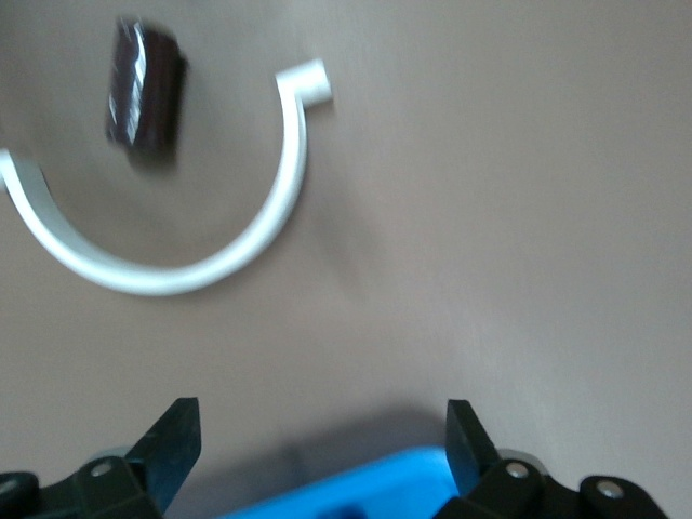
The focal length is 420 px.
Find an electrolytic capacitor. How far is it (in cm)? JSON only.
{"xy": [144, 88], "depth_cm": 21.1}
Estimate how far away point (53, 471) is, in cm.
25.9
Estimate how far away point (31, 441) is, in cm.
25.7
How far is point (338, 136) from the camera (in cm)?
23.5
